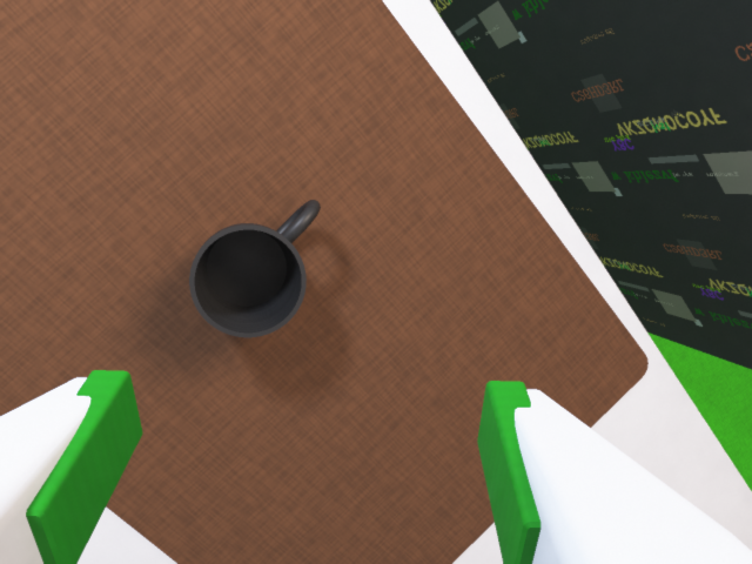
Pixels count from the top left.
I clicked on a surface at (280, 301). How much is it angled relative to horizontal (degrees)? 85
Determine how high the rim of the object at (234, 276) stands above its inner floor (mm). 68
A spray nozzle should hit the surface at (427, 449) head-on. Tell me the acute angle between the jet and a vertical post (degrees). 0
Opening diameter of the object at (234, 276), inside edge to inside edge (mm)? 71
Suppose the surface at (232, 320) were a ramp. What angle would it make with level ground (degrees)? 87
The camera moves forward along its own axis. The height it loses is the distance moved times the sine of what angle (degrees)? 74
